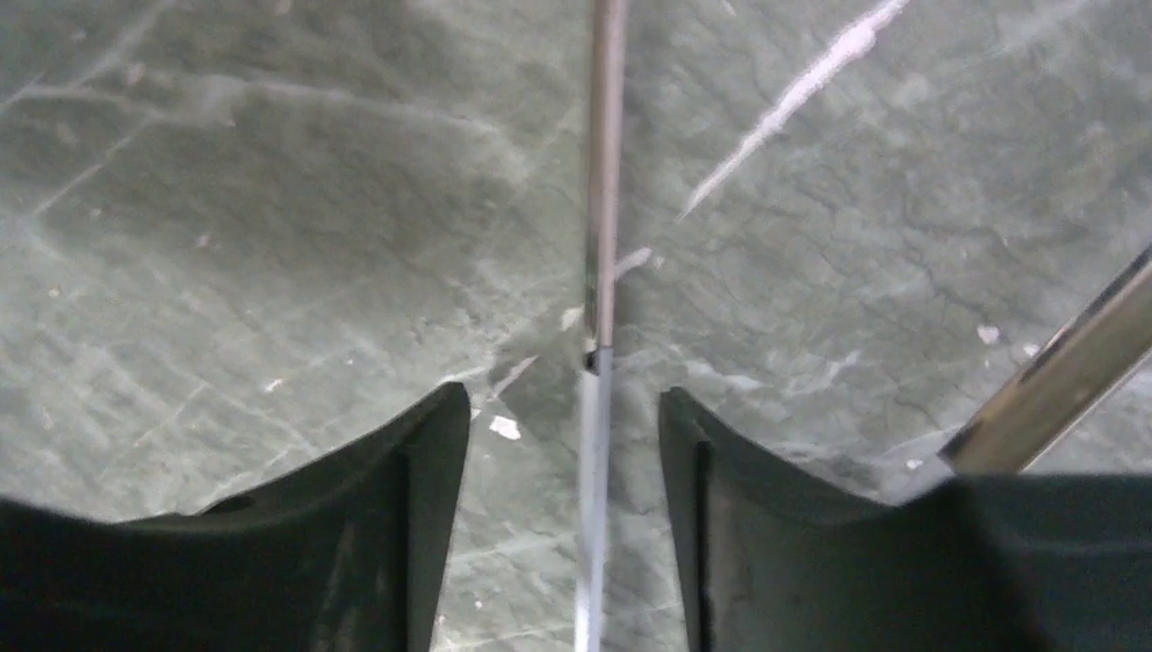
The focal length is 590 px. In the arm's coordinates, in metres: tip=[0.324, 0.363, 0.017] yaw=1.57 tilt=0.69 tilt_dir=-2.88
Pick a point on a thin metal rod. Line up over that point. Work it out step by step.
Thin metal rod: at (602, 204)
Spot straight below the gripper: (572, 386)
Offset right in the picture ~ 0.008 m
Offset up in the picture ~ 0.048 m
Picture right, in the arm's axes = (cos(yaw), sin(yaw)) = (cos(1.57), sin(1.57)) = (0.001, 1.000)
Picture up, in the arm's axes = (-sin(yaw), cos(yaw)) = (-1.000, 0.001)
Move = offset right * picture right + offset up * picture up = 0.008 * (0.001, 1.000) + 0.048 * (-1.000, 0.001) = (-0.048, 0.008) m
Goal = tip + move = (0.324, 0.363) + (-0.048, 0.008) = (0.276, 0.371) m
Length of the move = sqrt((-0.048)**2 + 0.008**2) = 0.049 m
Lined up already (within 0.02 m)? 0.049 >= 0.02, so no
